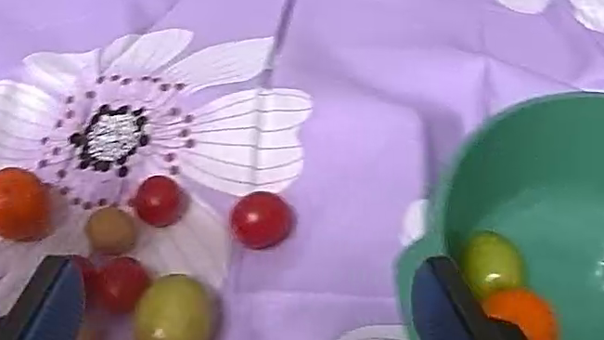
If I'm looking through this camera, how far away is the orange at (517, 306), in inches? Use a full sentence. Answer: Looking through the camera, the orange at (517, 306) is about 8.4 in away.
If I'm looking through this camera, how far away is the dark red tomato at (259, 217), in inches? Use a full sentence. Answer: Looking through the camera, the dark red tomato at (259, 217) is about 11.2 in away.
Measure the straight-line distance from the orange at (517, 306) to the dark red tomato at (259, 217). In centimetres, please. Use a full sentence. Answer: A straight line from the orange at (517, 306) to the dark red tomato at (259, 217) would be 13.3 cm long.
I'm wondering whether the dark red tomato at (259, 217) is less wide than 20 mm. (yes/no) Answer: No
